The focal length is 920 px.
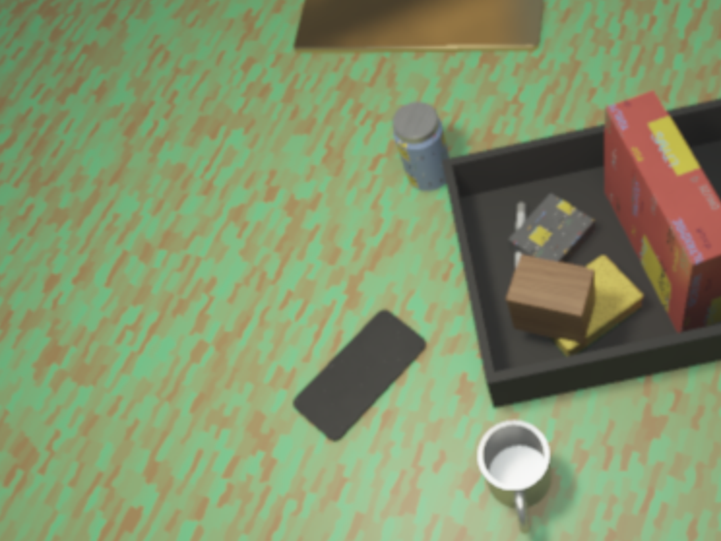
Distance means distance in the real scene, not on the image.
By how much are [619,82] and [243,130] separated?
1.713 ft

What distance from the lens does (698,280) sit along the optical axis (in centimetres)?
90.7

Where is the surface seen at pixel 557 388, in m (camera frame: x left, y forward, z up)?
(-0.218, 1.003, -0.131)

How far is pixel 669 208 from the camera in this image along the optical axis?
2.986ft

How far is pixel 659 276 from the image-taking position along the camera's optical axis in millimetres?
1009

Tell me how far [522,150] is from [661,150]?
0.200 m

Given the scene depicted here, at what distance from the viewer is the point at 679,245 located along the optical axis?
89.4cm

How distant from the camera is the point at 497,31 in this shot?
4.221 ft

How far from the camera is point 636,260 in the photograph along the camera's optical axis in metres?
1.074

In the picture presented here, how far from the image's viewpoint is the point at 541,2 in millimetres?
1295

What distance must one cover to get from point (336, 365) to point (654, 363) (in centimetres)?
36.5

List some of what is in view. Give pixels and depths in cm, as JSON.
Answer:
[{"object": "mug", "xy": [516, 464], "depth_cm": 98.8}, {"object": "block", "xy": [551, 299], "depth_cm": 95.4}, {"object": "box", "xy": [553, 231], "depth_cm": 108.9}, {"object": "jar", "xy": [421, 144], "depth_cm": 110.9}]

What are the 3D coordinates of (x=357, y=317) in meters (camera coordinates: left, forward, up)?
(0.002, 1.128, -0.057)

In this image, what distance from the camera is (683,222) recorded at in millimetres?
899
